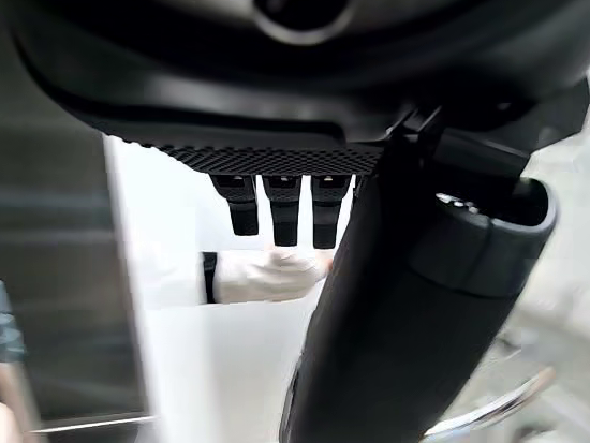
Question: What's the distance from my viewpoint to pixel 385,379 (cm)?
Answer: Pixel 385,379 sits about 7.8 cm away.

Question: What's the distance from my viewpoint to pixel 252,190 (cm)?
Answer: Roughly 15.5 cm.

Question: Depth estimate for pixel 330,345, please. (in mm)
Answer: It's roughly 84 mm from the lens.

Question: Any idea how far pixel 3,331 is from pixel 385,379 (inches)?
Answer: Best guess: 4.9 in.

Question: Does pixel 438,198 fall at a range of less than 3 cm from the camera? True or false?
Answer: False.

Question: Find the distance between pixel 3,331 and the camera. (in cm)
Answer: Estimated at 11.3 cm.

